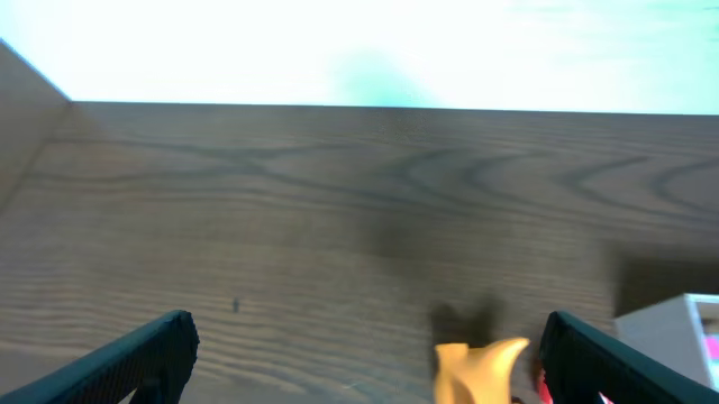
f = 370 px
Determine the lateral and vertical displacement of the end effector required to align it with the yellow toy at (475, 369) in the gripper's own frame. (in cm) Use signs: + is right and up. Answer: [9.0, -17.2]
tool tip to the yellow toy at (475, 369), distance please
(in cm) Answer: 23.2
